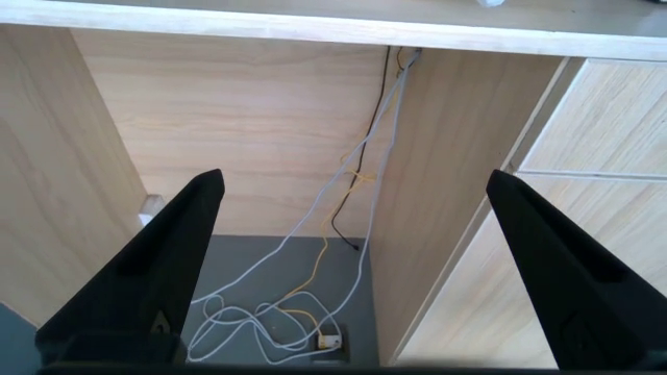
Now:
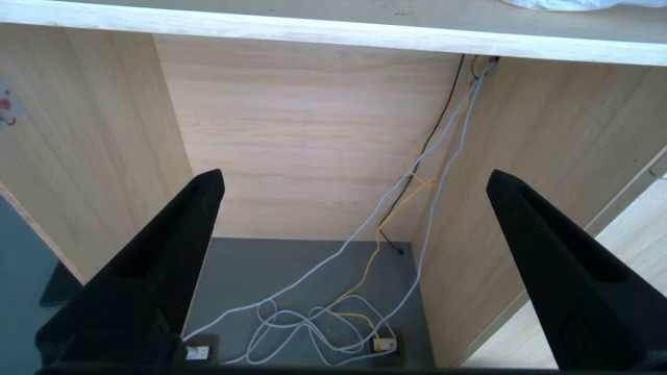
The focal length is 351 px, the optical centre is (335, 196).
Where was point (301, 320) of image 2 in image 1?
[246, 316]
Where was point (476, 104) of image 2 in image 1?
[407, 96]
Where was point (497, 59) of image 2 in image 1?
[420, 50]
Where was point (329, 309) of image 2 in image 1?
[277, 306]
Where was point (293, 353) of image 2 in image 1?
[235, 350]
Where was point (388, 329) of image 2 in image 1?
[334, 326]
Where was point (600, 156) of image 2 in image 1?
[480, 148]
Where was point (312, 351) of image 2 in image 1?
[254, 348]
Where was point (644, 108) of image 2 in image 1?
[508, 97]
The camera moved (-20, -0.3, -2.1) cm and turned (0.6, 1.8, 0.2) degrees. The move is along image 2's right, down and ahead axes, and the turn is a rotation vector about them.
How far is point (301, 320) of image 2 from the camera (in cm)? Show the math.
Match in image 1: (246, 316)
Lens distortion: small
With the camera's turn undone = (246, 316) rotated by (-0.6, -1.8, -0.2) degrees = (234, 321)
Shift in x = 234 - 301 = -67 px
Pixels from centre = 234 - 335 = -101 px
Depth = (focal length * move right - pixels from centre * move ahead) / shift = (351 * (-20) - (-101) * (-2.1)) / (-67) = (-7020 - 212.1) / (-67) = -7232.1 / (-67) = 107.9 cm
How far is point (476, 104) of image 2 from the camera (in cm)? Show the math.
Match in image 1: (407, 96)
Lens distortion: small
With the camera's turn undone = (407, 96) rotated by (-0.6, -1.8, -0.2) degrees = (395, 100)
Shift in x = 395 - 476 = -81 px
Pixels from centre = 395 - 335 = 60 px
Depth = (focal length * move right - pixels from centre * move ahead) / shift = (351 * (-20) - 60 * (-2.1)) / (-81) = (-7020 - (-126)) / (-81) = -6894 / (-81) = 85.1 cm
